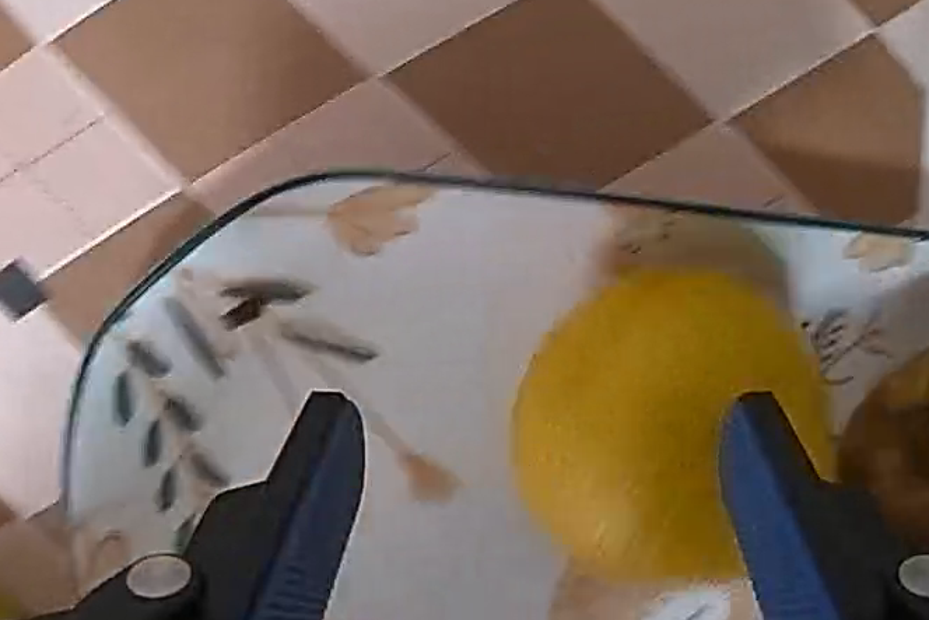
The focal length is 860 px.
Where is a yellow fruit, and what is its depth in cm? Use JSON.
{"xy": [634, 381], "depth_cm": 15.4}
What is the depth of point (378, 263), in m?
0.180
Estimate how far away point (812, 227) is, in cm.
18.1
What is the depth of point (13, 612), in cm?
17.6
